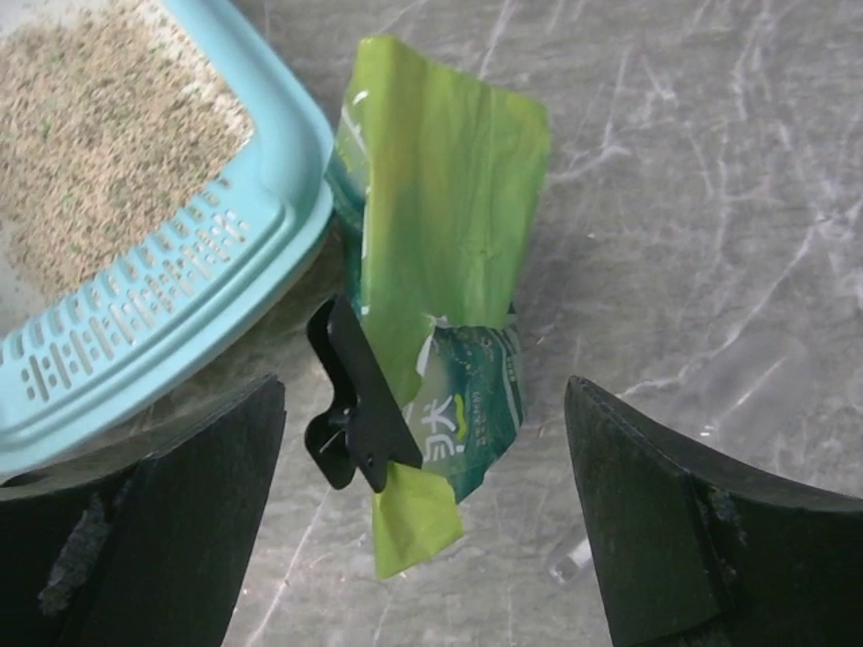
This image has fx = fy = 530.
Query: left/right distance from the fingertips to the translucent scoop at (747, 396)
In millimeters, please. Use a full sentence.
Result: The lateral move that lines the hand up with the translucent scoop at (747, 396) is 231 mm to the right.
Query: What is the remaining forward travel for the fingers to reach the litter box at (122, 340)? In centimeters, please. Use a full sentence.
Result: Ignoring sideways offset, the litter box at (122, 340) is ahead of the fingertips along the approach axis by 10.6 cm.
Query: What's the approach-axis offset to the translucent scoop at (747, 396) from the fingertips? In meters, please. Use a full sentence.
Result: In the gripper's forward direction, the gap from the tips to the translucent scoop at (747, 396) measures 0.127 m.
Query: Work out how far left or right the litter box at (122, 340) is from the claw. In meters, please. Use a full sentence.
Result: The lateral move that lines the hand up with the litter box at (122, 340) is 0.183 m to the left.
